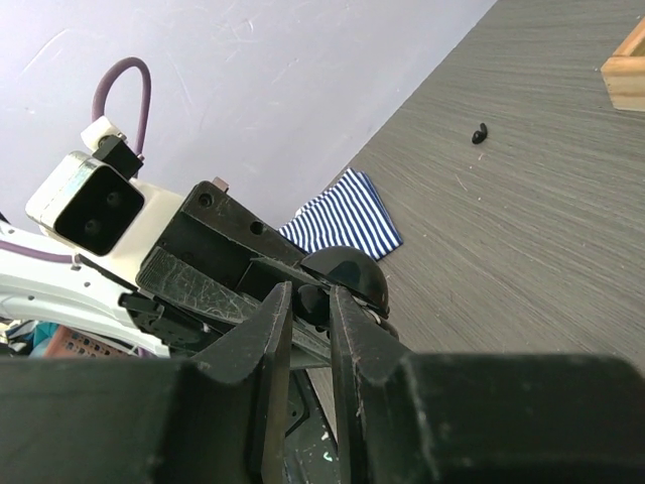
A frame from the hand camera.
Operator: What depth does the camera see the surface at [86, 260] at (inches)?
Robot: 13.4 in
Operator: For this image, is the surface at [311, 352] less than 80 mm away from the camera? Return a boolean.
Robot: False
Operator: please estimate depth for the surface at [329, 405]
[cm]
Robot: 42.8 cm
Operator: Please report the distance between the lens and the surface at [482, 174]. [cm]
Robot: 45.7 cm
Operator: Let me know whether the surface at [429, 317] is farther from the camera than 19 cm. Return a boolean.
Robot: True
